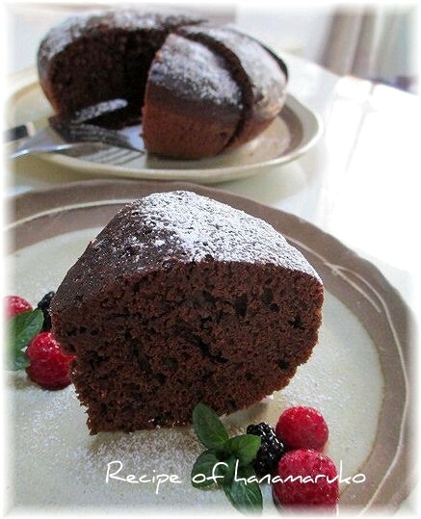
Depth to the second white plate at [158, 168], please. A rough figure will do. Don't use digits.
Five hundred thirteen millimetres
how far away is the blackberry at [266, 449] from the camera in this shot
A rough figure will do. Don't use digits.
Three hundred forty-two millimetres
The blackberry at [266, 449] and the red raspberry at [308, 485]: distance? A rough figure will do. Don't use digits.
Twenty-one millimetres
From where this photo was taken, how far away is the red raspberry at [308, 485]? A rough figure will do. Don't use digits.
Three hundred twenty-nine millimetres
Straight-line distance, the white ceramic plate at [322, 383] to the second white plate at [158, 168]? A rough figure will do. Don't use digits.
One hundred seventy-nine millimetres
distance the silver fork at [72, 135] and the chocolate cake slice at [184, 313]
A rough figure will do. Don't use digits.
One hundred ninety-eight millimetres
